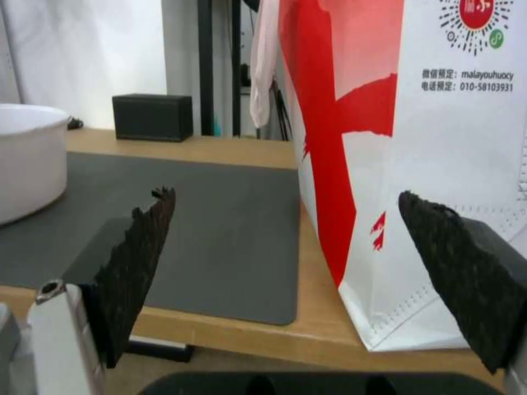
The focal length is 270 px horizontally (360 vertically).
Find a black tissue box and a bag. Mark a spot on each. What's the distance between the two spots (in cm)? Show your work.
Black tissue box: pixel (145, 117), depth ≈ 79.2 cm
Bag: pixel (407, 92), depth ≈ 18.8 cm
Offset in the image plane ≈ 46.9 cm
Depth offset = 79.2 - 18.8 = 60.4 cm
Distance = √(offset in the image plane² + depth offset²) = √(46.9² + 60.4²) = 76.5 cm
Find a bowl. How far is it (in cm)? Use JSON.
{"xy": [33, 176], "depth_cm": 40.6}
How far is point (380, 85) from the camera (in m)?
0.192
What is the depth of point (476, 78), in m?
0.182
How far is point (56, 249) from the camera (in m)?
0.335
